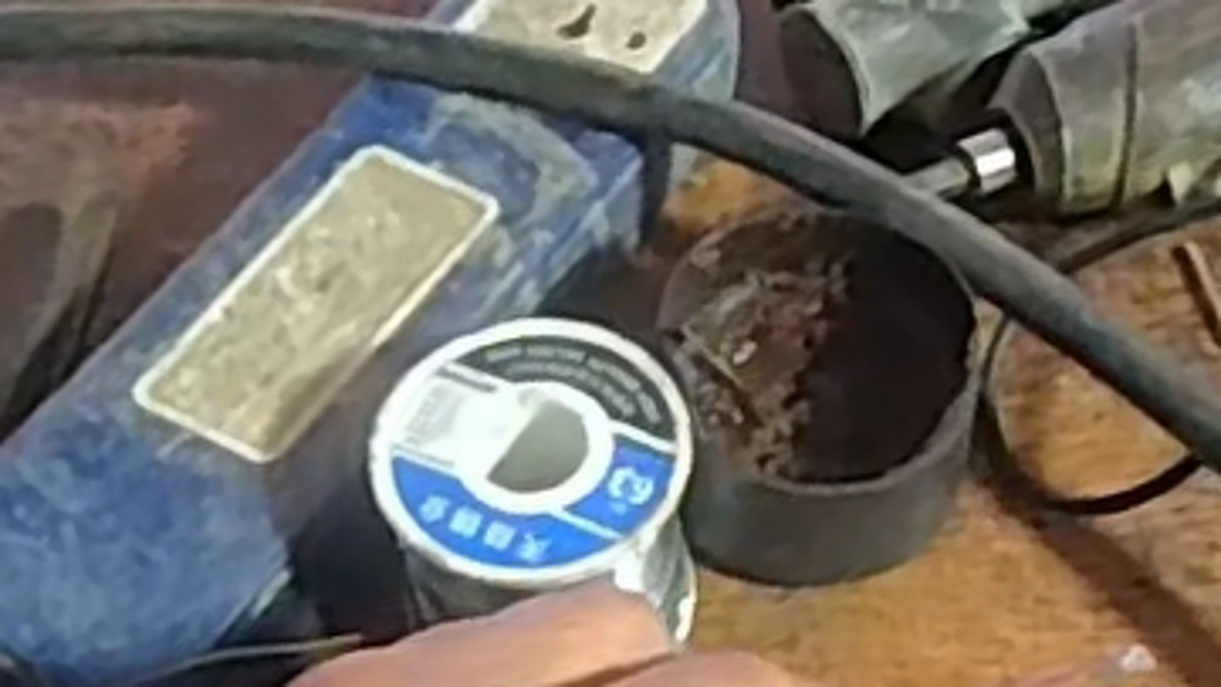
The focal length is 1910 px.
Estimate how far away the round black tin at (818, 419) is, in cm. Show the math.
Opposite edges: (811, 204), (811, 587)
Actual size ≈ 7.2 cm
Size in pixels = 587 − 204 = 383 px
Distance = focal length × actual size ÷ size in pixels = 1910 × 7.2 ÷ 383 = 35.9 cm
